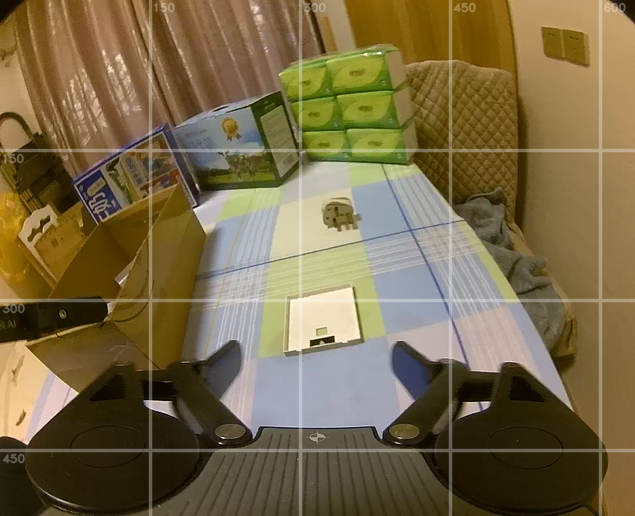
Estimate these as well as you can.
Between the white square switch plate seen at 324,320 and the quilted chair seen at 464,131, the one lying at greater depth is the quilted chair.
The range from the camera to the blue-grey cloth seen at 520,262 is 62 centimetres.
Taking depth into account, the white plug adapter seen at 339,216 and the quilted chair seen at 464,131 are 52 centimetres apart.
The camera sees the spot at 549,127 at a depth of 57 centimetres.
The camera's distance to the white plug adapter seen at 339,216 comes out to 47 centimetres.
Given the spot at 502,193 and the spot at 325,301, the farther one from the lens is the spot at 502,193.
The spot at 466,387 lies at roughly 7 centimetres from the camera.
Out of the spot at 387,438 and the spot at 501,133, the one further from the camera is the spot at 501,133.
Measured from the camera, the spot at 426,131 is 68 centimetres away.
